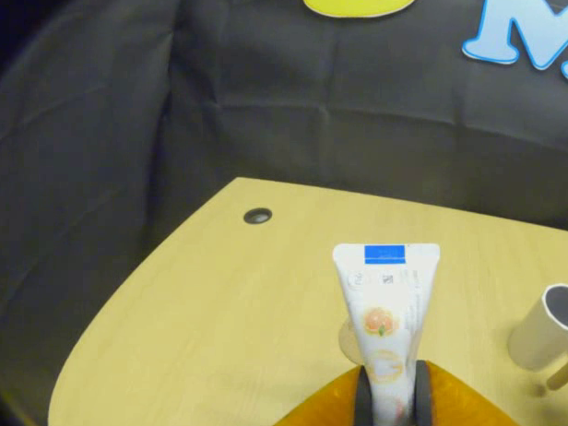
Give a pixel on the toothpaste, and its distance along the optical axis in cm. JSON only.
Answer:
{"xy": [384, 307], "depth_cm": 9.3}

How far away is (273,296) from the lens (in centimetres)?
41.9

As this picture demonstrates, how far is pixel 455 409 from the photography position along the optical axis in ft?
0.23

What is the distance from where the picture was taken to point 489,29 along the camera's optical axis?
428 mm

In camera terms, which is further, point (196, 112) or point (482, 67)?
point (196, 112)

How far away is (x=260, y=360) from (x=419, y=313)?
283mm

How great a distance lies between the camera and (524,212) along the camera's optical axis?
588 mm

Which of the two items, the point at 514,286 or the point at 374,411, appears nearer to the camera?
the point at 374,411

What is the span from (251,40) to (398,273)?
0.87 m

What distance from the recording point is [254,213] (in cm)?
64.5

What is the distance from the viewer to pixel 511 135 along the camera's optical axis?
20.52 inches

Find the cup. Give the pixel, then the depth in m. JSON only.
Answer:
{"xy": [551, 326], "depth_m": 0.189}

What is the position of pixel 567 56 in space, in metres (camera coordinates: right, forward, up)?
(0.552, 0.337, 0.442)

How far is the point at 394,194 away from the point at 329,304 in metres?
0.48

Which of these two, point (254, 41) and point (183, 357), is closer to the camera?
point (183, 357)

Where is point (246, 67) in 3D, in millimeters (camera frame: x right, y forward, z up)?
(-148, 770, 470)

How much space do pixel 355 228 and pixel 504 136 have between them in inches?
17.40

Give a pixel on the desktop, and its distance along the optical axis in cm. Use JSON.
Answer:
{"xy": [218, 335], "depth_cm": 35.7}

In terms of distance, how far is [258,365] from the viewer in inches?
12.07

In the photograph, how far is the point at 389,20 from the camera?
537mm
